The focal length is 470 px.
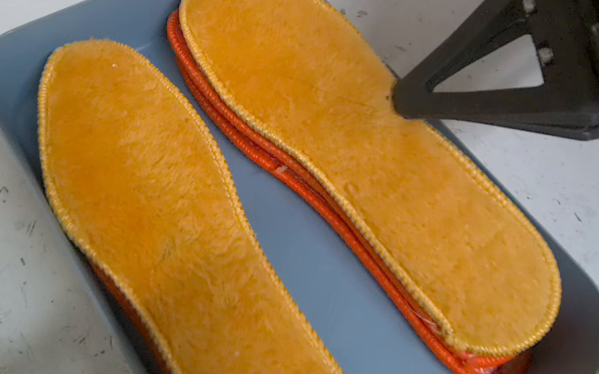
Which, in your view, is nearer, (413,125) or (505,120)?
(505,120)

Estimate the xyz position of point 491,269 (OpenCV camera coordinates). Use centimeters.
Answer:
(8.6, 3.4, 23.5)

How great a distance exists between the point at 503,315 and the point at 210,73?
0.18 meters

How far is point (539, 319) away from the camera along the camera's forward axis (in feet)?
0.75

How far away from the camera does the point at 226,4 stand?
10.26 inches

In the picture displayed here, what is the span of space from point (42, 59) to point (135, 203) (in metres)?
0.10

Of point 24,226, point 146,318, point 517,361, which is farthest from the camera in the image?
point 517,361

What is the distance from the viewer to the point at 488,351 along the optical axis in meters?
0.23

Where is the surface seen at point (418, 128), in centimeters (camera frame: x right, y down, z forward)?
(6.0, -3.0, 25.6)

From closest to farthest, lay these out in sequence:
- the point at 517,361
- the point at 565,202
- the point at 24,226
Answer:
the point at 24,226, the point at 517,361, the point at 565,202

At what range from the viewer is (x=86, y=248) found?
7.33 inches

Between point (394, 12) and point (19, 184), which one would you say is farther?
point (394, 12)

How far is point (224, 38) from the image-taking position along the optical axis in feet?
0.84

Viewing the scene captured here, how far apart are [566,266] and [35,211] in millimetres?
251

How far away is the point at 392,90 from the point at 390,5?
0.383ft

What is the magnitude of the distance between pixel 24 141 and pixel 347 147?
0.17m

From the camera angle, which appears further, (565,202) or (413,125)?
(565,202)

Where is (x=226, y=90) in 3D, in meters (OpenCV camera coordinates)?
(-0.040, -0.049, 0.246)

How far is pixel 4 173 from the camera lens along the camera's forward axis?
0.712 ft

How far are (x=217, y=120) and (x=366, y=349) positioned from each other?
13.1cm

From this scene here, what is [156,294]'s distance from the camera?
187 mm

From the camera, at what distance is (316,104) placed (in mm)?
255

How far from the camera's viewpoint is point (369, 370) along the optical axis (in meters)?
0.23
